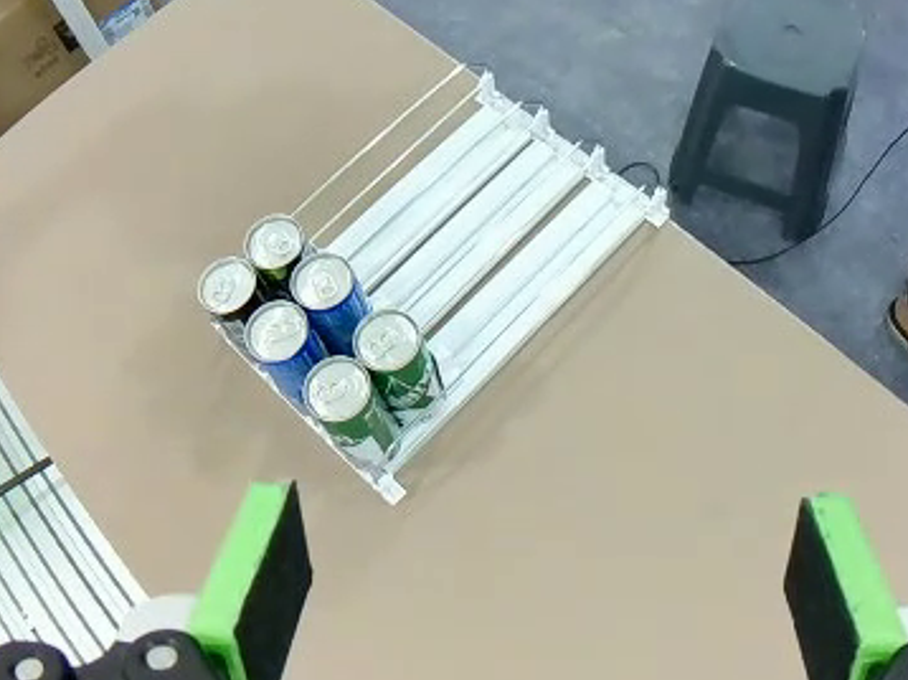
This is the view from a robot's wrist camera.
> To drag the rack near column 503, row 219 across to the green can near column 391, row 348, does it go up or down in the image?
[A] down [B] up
A
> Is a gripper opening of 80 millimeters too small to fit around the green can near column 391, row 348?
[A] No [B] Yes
A
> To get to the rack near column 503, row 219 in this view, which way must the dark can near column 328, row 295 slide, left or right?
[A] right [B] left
A
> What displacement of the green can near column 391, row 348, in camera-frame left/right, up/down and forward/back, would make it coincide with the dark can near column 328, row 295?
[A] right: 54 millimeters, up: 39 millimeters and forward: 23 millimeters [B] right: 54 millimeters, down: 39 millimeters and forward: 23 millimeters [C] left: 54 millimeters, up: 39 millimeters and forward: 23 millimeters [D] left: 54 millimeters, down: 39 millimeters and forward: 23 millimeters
C
